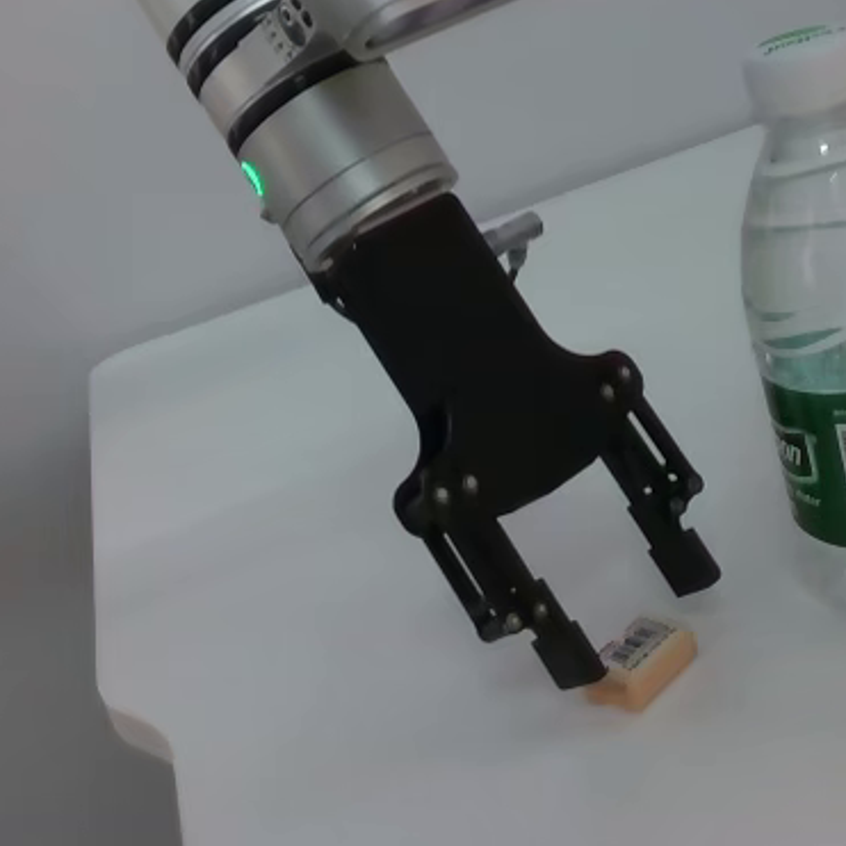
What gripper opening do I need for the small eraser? 20mm.
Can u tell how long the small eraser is 35mm.
